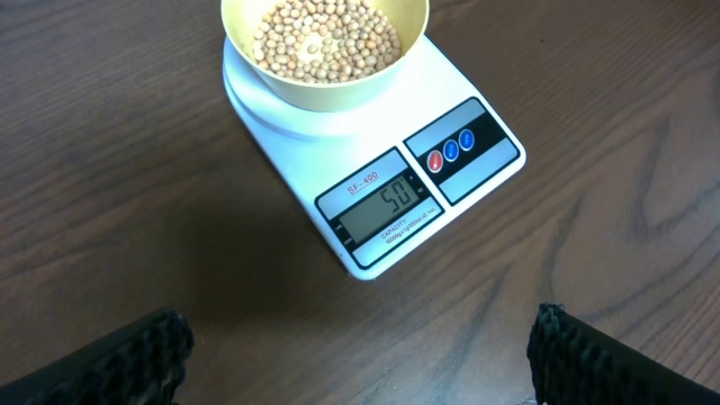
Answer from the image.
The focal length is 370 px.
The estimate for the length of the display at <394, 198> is 5 centimetres.
